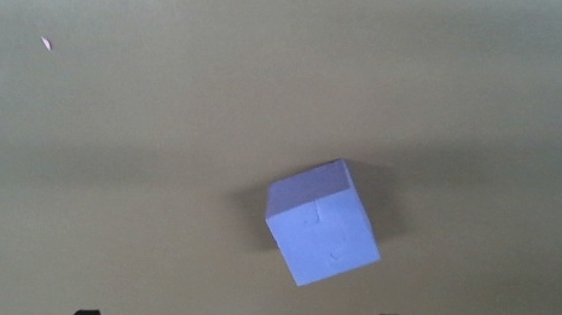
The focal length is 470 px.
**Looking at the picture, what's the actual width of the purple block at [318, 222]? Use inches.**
2.4 inches

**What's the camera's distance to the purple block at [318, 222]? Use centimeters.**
30.8 centimeters

